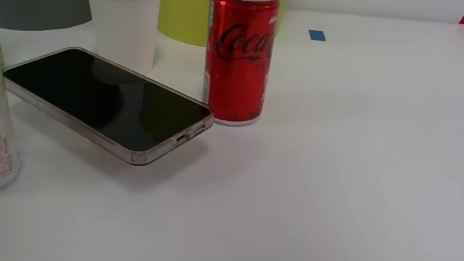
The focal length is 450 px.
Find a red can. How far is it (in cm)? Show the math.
Position in the image: (242, 52)
Endpoints: (207, 49), (271, 54)
Apparent size = sqrt((271 - 207)^2 + (54 - 49)^2) = 64 px
True size: about 4.9 cm
Depth = focal length * true size / apparent size = 450 * 4.9 / 64 = 34.5 cm
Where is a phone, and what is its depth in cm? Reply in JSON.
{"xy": [104, 102], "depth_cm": 31.8}
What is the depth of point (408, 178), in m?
0.33
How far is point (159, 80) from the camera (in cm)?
43.9
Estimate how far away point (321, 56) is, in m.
0.52
